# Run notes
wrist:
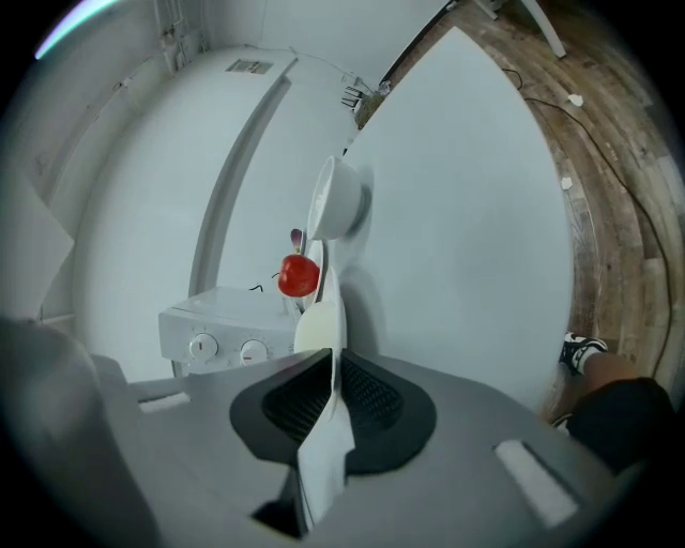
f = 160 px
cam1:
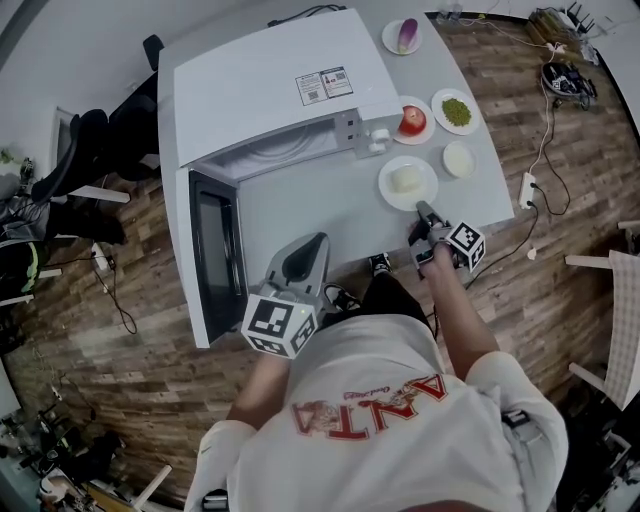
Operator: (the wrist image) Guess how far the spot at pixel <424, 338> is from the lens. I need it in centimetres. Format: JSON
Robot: {"value_cm": 8.3}
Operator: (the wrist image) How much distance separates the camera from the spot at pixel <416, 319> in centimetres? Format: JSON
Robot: {"value_cm": 9.1}
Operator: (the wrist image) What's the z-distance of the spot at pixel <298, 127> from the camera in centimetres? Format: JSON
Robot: {"value_cm": 138.8}
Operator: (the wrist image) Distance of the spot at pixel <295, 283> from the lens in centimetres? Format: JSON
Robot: {"value_cm": 26.8}
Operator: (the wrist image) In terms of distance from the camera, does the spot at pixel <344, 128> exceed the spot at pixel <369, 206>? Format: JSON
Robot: {"value": true}
